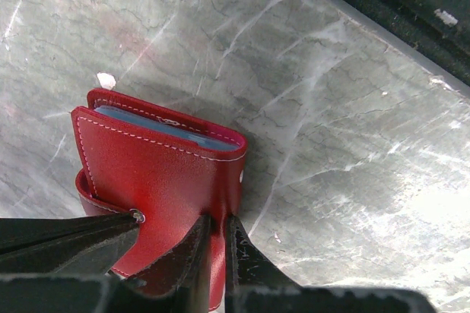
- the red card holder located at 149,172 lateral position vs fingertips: 3.0cm to the left
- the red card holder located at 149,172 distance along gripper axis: 0.9cm
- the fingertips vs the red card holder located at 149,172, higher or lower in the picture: lower
